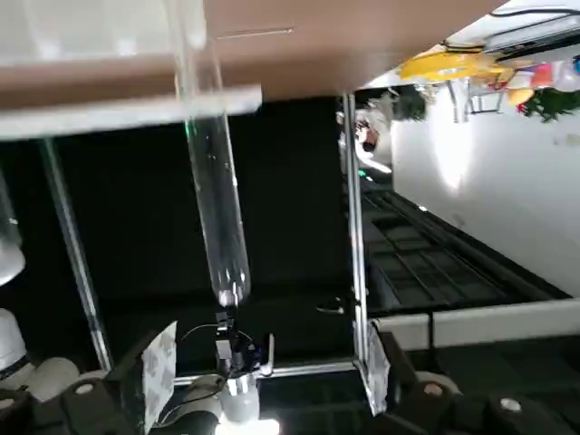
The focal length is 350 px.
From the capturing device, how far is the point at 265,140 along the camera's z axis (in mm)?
1361

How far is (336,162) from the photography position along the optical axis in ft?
4.548

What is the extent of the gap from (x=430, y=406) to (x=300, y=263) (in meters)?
1.392

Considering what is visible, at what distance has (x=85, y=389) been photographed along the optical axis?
3.76 inches

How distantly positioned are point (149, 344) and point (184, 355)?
5.109ft

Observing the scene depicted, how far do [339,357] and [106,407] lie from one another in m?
1.600

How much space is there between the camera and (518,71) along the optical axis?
2.744 ft

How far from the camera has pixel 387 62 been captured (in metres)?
0.713

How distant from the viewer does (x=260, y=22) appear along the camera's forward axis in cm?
36.1

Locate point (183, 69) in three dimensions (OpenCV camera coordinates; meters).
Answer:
(-0.048, -0.068, 0.156)

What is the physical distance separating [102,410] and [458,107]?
107.6 centimetres

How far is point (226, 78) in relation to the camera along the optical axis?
2.234 ft

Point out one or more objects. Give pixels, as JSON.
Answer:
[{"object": "clear glass tube", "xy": [213, 199]}]

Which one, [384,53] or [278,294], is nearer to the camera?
[384,53]

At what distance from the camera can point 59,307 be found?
1403mm

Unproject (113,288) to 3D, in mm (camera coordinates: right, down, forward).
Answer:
(-739, 275, 1453)

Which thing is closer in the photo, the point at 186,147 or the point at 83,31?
the point at 83,31

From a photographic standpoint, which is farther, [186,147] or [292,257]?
[292,257]
